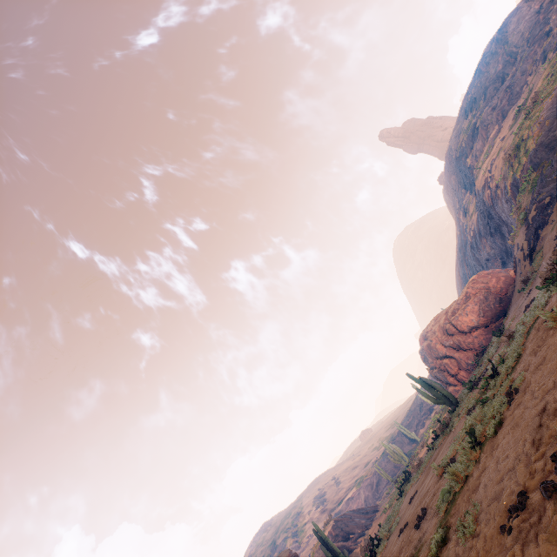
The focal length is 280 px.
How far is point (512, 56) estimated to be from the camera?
44750 millimetres

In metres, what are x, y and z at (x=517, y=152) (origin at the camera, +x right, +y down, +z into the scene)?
(20.98, -11.04, 24.45)

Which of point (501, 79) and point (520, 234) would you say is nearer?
point (520, 234)

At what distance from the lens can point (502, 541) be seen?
10.3ft

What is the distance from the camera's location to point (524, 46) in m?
41.4

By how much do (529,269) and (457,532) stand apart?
1971 cm

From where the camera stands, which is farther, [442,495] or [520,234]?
[520,234]

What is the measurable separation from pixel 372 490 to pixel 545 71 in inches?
2518

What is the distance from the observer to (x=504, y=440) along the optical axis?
16.5ft

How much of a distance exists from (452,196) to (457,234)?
9544mm

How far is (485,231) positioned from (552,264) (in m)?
36.5

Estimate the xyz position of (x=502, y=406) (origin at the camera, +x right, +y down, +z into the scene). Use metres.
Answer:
(5.02, 2.86, 6.24)

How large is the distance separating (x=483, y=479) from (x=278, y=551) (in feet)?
239

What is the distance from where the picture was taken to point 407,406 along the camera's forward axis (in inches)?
3034

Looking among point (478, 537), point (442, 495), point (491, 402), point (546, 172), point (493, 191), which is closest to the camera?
point (478, 537)

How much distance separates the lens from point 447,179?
228 ft

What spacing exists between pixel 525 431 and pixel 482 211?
43.6 meters

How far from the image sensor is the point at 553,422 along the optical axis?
3564 mm

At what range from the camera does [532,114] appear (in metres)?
23.8

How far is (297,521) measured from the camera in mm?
60719

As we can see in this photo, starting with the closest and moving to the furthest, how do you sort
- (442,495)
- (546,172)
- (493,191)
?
(442,495), (546,172), (493,191)

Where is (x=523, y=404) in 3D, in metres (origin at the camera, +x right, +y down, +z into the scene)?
(4.64, 2.38, 5.27)

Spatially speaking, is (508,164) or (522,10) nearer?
(508,164)
